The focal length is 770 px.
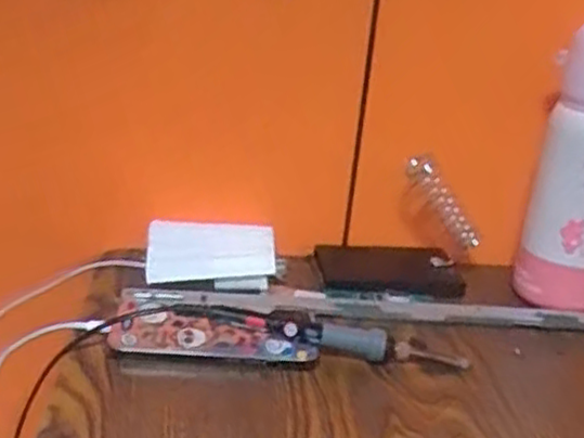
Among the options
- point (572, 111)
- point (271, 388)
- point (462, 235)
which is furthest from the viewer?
point (462, 235)

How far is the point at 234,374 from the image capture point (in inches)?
19.59

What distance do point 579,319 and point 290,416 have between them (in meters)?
0.240

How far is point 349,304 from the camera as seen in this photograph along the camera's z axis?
1.915ft

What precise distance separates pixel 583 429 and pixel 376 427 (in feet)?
0.404

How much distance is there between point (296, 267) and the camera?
62.7 centimetres

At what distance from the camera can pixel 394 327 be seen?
55.6 cm

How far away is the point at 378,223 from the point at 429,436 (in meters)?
0.241

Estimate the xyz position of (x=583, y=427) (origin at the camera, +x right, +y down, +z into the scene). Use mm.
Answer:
(174, 126, 474)

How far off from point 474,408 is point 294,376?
0.113 m

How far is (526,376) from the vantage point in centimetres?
52.0

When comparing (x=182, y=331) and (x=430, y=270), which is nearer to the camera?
(x=182, y=331)

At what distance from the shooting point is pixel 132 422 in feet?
1.549

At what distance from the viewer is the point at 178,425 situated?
1.537ft

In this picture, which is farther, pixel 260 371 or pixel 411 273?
pixel 411 273

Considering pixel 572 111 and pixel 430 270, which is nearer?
pixel 572 111

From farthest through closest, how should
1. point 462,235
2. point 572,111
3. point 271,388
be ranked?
point 462,235 → point 572,111 → point 271,388

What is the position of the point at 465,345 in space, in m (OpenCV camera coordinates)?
(0.121, 0.089, 0.548)

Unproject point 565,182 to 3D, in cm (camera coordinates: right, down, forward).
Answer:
(19.1, -2.5, 56.5)

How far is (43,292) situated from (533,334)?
367mm

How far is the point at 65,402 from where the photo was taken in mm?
473

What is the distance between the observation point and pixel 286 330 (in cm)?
50.8

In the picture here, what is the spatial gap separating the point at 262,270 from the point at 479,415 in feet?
0.621
